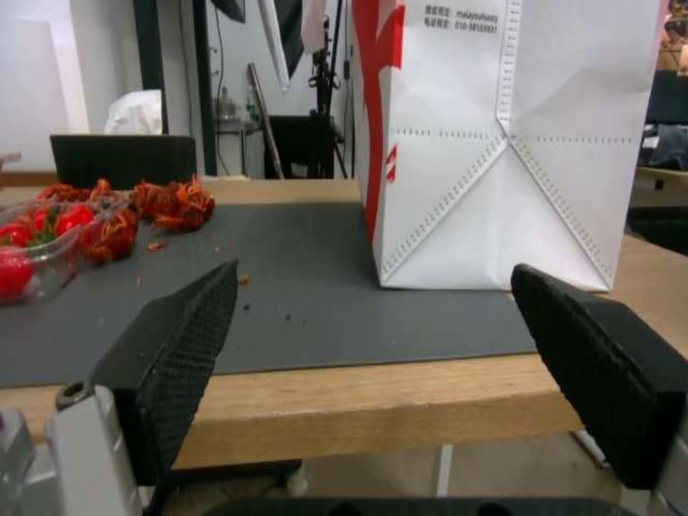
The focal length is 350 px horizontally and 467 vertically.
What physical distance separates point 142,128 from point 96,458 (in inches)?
29.66

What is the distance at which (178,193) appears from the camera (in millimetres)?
491

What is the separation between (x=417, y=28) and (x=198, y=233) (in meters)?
0.311

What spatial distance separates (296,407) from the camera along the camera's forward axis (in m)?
0.173

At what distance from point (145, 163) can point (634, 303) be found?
74.4 cm

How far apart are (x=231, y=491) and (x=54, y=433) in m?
1.165

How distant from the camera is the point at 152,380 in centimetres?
7.4

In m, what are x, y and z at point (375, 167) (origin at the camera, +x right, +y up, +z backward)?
(0.026, 0.057, -0.298)

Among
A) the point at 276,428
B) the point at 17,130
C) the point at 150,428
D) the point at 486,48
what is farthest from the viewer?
the point at 17,130

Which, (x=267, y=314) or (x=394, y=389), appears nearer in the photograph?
(x=394, y=389)

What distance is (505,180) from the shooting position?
267 millimetres

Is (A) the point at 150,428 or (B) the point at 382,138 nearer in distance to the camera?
(A) the point at 150,428

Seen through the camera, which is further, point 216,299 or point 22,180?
point 22,180

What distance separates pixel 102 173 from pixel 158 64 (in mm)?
326

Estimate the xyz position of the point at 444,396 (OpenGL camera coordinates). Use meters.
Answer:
(0.051, -0.054, -0.178)

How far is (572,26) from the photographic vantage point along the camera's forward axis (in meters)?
0.245

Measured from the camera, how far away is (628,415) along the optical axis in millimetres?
77

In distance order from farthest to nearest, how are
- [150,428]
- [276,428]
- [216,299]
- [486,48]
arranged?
[486,48] > [276,428] > [216,299] > [150,428]

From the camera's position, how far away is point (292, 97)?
279.7 cm

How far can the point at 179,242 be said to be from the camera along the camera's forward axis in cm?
39.8

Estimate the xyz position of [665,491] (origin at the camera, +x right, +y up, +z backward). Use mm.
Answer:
(67, -37, -72)

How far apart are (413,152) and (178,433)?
22.1 centimetres

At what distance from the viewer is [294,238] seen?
1.337 feet
